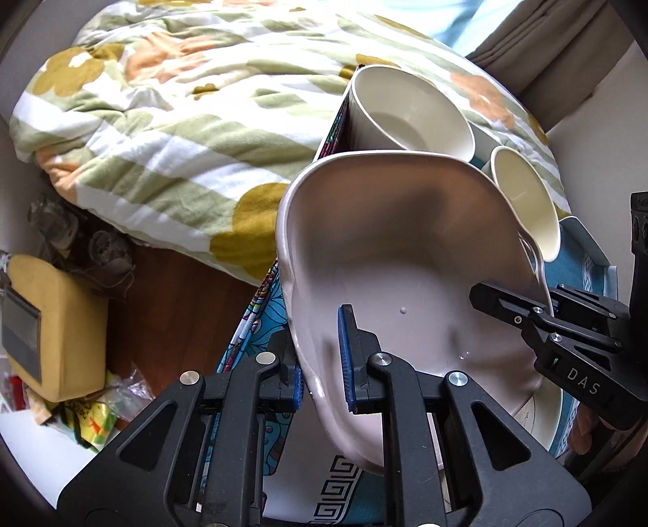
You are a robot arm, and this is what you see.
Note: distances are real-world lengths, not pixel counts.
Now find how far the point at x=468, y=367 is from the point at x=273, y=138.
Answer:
I'd say 41 cm.
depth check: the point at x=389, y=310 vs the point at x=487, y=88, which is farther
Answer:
The point at x=487, y=88 is further away.
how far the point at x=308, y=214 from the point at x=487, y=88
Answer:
About 101 cm apart.
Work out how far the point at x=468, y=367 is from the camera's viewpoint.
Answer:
Close to 14 cm.
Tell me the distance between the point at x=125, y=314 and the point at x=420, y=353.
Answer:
Around 106 cm.
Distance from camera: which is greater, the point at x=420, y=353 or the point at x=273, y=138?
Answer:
The point at x=273, y=138 is deeper.
